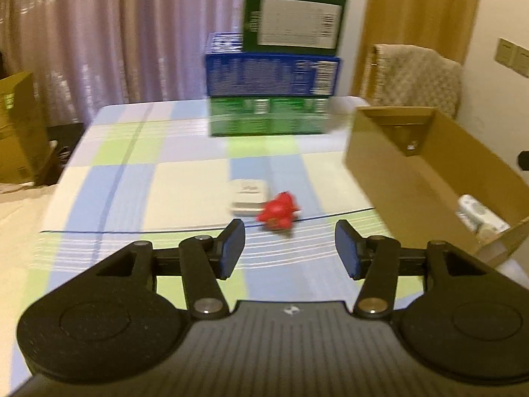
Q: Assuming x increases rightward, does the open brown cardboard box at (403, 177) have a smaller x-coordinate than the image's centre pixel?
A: no
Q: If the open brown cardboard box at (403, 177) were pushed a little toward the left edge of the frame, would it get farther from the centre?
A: no
